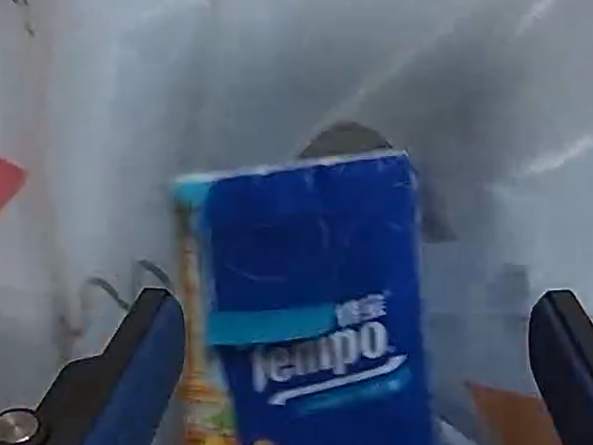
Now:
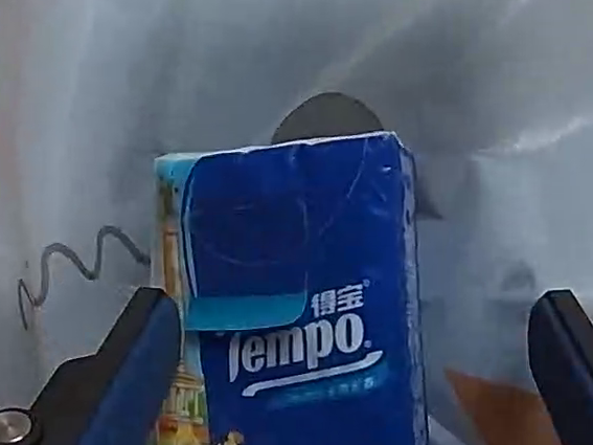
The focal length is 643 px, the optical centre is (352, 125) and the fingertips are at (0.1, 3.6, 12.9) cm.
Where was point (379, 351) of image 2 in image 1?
[402, 356]
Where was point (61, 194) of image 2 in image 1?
[93, 230]
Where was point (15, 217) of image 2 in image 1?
[49, 251]
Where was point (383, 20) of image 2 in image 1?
[391, 55]
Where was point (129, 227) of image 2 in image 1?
[160, 260]
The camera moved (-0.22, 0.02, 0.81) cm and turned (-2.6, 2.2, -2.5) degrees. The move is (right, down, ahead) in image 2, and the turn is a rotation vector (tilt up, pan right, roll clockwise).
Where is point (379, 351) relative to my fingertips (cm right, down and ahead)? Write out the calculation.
Match in image 1: (402, 356)
Lens distortion: too large to triangulate
Estimated depth ≈ 10.9 cm
Right of the camera ≈ 0.5 cm
Down from the camera ≈ 4.0 cm
From the fingertips = (right, down, depth) − fingertips = (0.5, 4.0, 10.9) − (0.1, 3.6, 12.9) = (0.4, 0.4, -2.0) cm
Between the fingers? yes
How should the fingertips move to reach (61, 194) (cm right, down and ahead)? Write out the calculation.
Match in image 1: (93, 230)
Lens distortion: too large to triangulate
Estimated depth ≈ 14.5 cm
Right of the camera ≈ -7.1 cm
Down from the camera ≈ 1.7 cm
From the fingertips = (right, down, depth) − fingertips = (-7.1, 1.7, 14.5) − (0.1, 3.6, 12.9) = (-7.2, -1.9, 1.6) cm
Between the fingers? no
